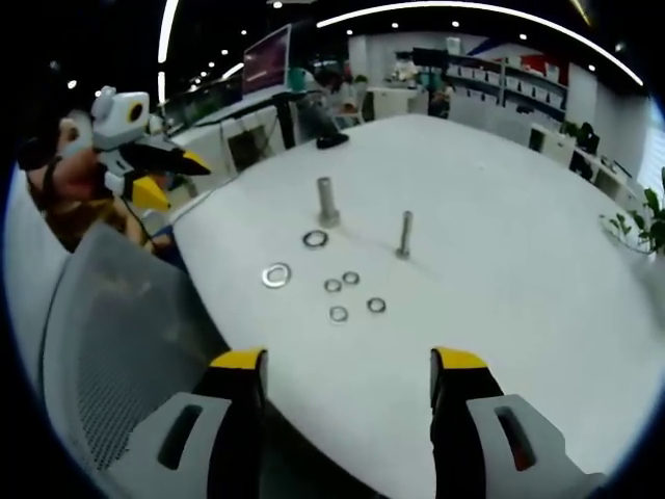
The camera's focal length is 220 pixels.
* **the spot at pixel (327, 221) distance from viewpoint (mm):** 303
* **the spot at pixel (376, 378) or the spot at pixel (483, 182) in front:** spot at pixel (376, 378)
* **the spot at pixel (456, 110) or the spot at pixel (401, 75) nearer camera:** spot at pixel (456, 110)
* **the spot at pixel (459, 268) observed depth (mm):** 232
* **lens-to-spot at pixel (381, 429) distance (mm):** 129
